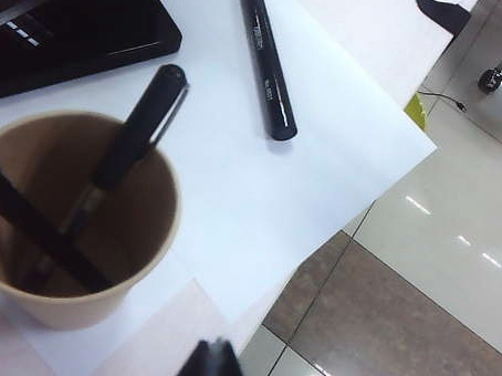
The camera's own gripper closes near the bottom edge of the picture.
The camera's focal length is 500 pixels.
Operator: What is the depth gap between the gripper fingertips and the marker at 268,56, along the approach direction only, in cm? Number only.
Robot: 28
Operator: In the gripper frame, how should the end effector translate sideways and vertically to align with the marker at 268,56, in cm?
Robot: 1 right, 3 down
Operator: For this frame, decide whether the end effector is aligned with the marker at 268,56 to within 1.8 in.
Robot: yes
